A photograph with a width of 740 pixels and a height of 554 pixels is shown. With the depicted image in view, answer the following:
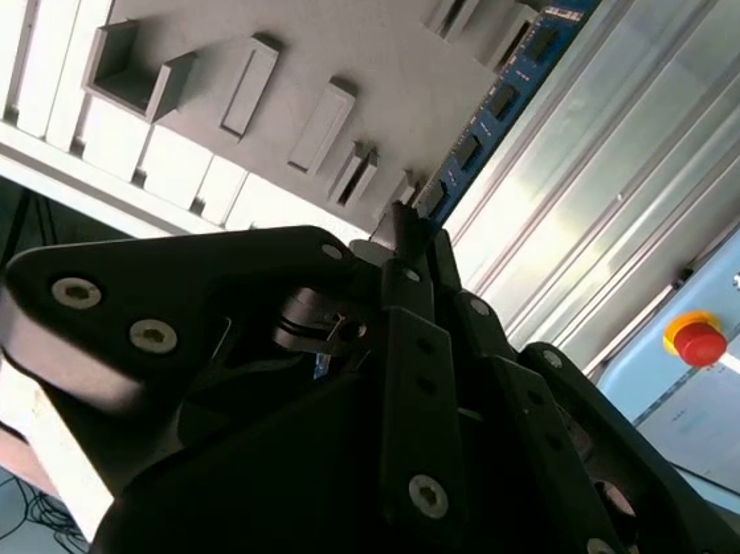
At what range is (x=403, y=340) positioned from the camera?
0.095 metres

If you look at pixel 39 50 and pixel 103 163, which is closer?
pixel 39 50

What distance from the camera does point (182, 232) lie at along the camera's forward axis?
357mm

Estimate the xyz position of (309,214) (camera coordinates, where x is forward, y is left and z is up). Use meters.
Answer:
(0.347, 0.040, 0.041)

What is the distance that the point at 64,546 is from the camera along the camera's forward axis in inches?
65.40

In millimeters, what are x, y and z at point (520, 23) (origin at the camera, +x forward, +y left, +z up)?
(262, -76, 128)

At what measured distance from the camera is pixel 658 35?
28.9cm

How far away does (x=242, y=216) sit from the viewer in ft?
1.148

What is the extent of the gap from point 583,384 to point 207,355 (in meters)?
0.087

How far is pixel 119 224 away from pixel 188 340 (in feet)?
1.014

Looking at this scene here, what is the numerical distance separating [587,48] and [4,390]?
31.4 cm

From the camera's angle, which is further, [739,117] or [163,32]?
[739,117]

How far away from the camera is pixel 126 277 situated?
82 mm

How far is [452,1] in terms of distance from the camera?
0.258 meters

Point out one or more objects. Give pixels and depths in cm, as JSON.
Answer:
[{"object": "ram", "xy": [510, 78], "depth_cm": 15.8}]

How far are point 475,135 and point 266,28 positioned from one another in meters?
0.176

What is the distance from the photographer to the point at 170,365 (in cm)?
7.2

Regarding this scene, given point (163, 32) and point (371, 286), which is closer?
point (371, 286)
